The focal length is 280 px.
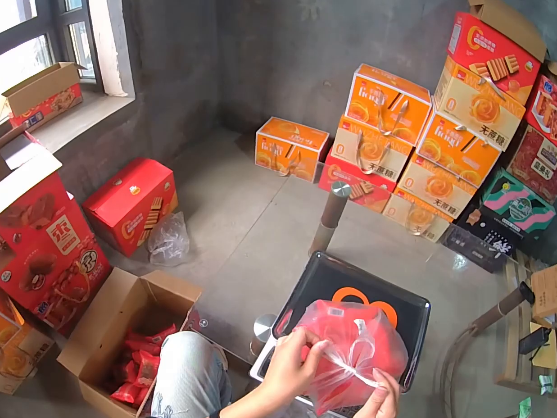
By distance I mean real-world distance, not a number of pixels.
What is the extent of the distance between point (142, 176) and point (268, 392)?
1165 mm

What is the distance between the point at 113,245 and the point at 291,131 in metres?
1.161

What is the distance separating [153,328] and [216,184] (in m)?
0.905

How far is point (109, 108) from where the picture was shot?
1090 millimetres

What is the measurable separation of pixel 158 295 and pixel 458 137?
4.689 ft

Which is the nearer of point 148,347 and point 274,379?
point 274,379

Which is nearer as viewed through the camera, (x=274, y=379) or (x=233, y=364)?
(x=274, y=379)

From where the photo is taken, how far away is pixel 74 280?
865mm

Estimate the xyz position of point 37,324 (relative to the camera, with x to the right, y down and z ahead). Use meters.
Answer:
(-0.910, 0.450, 0.690)

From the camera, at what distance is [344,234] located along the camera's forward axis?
1.479m

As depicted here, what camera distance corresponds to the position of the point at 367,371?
1.169 feet

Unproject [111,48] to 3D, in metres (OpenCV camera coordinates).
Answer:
(-0.776, -0.805, 1.000)

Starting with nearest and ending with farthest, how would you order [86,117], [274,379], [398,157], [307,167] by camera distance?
1. [274,379]
2. [86,117]
3. [398,157]
4. [307,167]

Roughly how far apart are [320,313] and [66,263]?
0.935 m

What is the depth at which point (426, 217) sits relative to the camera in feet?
4.713

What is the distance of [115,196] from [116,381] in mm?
799

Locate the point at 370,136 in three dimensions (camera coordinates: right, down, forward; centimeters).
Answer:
(47.3, -36.2, 132.1)

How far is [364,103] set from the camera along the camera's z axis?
48.77 inches

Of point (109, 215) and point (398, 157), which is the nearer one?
point (109, 215)

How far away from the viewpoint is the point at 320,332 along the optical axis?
17.41 inches

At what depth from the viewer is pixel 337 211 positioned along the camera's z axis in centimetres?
108.9

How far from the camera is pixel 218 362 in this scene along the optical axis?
1.914ft

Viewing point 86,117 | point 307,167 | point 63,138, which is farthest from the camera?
point 307,167
